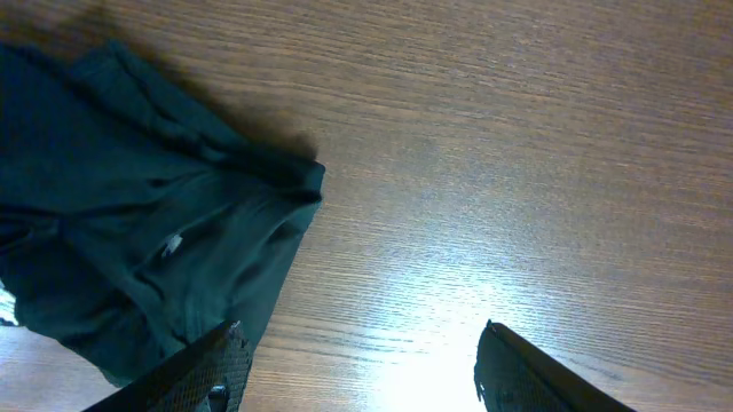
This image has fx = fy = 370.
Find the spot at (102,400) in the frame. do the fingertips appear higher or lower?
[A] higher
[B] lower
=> [A] higher
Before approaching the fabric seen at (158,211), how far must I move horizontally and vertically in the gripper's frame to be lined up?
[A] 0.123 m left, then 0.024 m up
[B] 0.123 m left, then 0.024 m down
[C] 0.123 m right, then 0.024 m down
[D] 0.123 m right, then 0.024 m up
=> [B] 0.123 m left, then 0.024 m down
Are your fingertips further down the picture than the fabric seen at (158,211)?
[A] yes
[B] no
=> [A] yes
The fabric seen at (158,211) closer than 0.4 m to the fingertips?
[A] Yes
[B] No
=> [A] Yes
